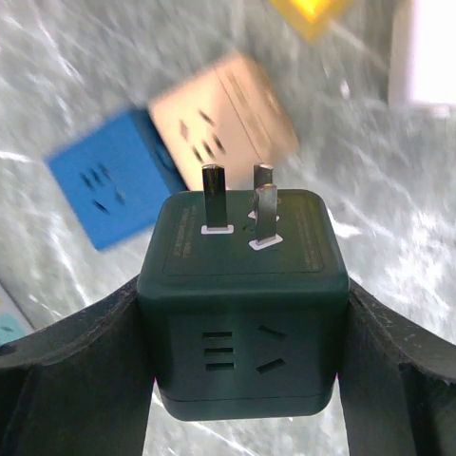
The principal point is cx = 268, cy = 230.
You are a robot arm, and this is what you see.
Question: Please provide the camera-relative position of the orange cube socket as an (x, y, z) triple in cm, using the convention x right, y down, z forward.
Answer: (2.2, -10.3, 20.1)

Question: quick one: x, y, z of the blue plug from the camera in cm? axes x right, y down, z forward.
Answer: (-7.9, -3.0, 20.9)

